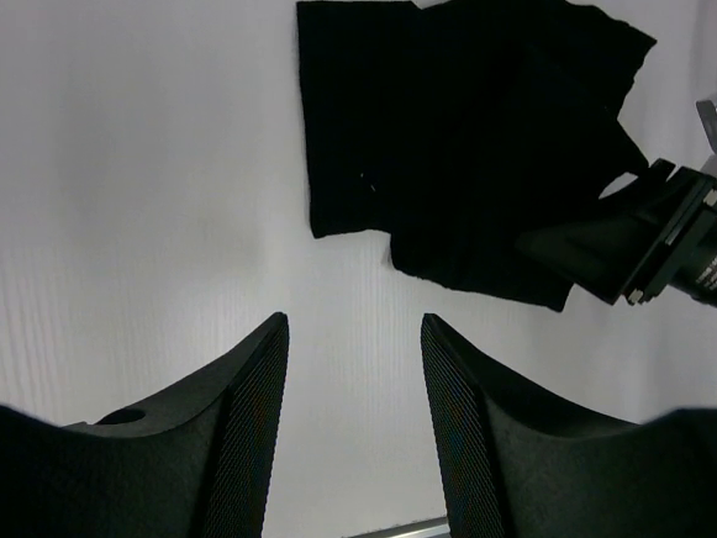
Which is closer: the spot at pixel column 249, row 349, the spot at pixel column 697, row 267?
the spot at pixel column 249, row 349

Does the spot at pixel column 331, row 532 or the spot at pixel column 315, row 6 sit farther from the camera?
the spot at pixel column 331, row 532

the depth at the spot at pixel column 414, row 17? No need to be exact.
15 inches

